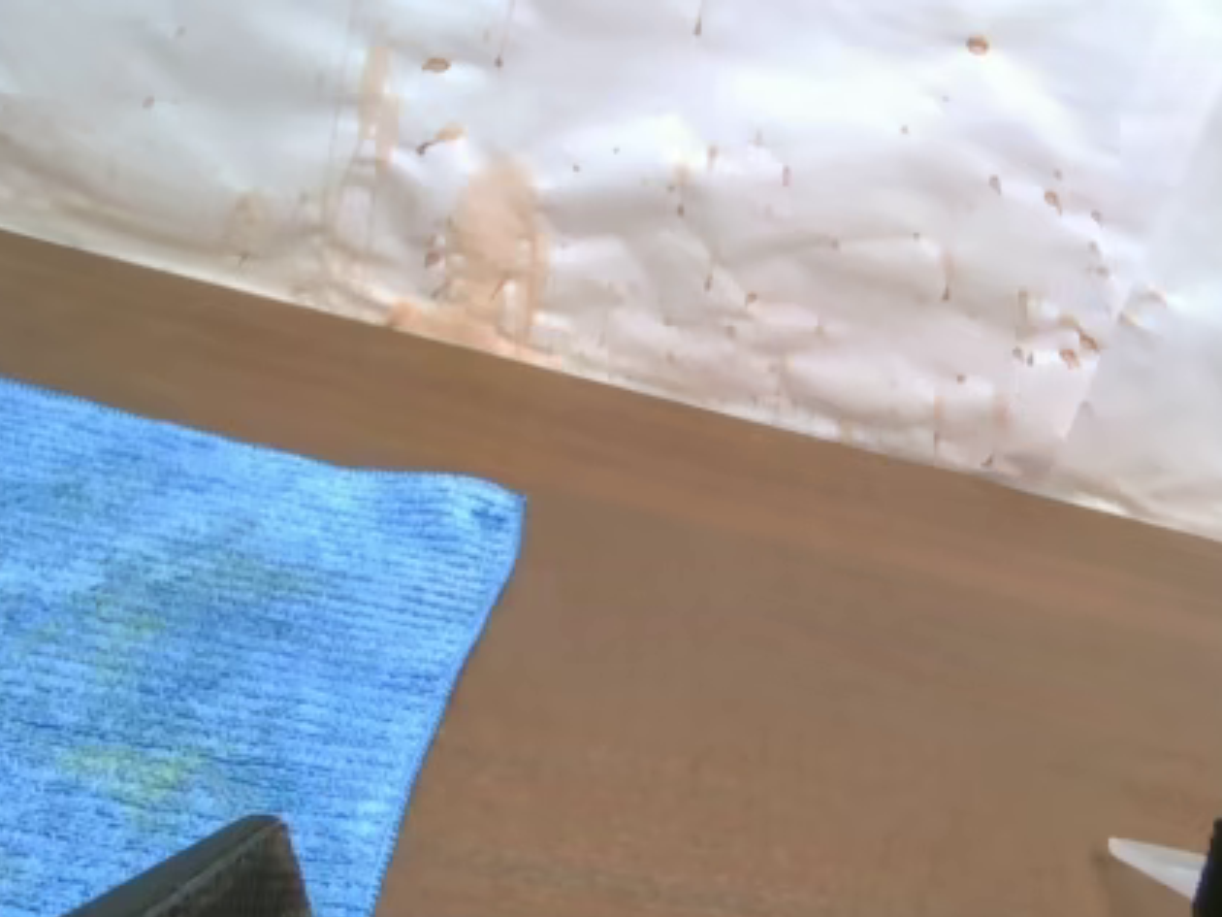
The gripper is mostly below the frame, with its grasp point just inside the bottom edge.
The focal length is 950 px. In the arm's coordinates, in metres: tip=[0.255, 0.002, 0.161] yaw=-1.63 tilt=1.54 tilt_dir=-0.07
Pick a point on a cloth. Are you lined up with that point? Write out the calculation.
Cloth: at (80, 671)
Going straight down, the gripper lands: below the picture
Error right in the picture ≈ -0.184 m
Error up in the picture ≈ 0.164 m
Picture right, in the arm's axes = (cos(yaw), sin(yaw)) = (cos(-1.63), sin(-1.63)) = (-0.059, -0.998)
Picture up, in the arm's axes = (-sin(yaw), cos(yaw)) = (0.998, -0.059)
Move = error right × picture right + error up × picture up = -0.184 × (-0.059, -0.998) + 0.164 × (0.998, -0.059) = (0.175, 0.174) m
New position = tip + move = (0.255, 0.002) + (0.175, 0.174) = (0.430, 0.176) m
Length of the move = √(0.175² + 0.174²) = 0.247 m
Lined up (within 0.02 m)? 0.247 ≥ 0.02, so no
